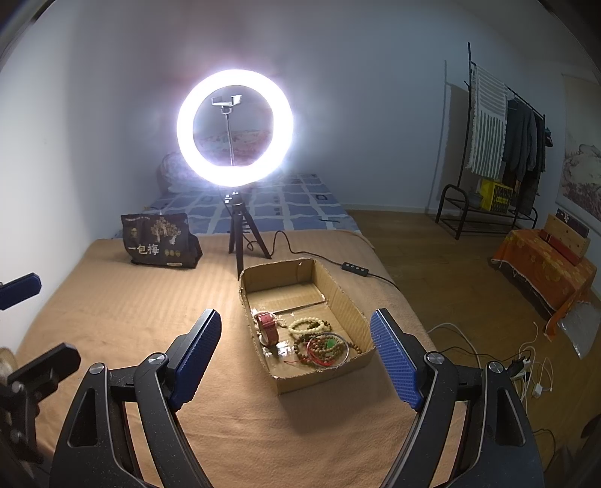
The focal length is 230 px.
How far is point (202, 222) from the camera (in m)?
0.83
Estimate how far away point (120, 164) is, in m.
0.74
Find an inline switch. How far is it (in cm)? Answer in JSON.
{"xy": [355, 269], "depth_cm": 56.2}
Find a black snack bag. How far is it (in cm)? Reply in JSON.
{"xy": [159, 240], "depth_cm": 53.5}
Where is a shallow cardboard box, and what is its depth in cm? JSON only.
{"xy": [340, 296], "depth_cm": 41.7}
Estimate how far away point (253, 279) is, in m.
0.47
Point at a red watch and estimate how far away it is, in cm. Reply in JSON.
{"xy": [267, 326], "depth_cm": 34.2}
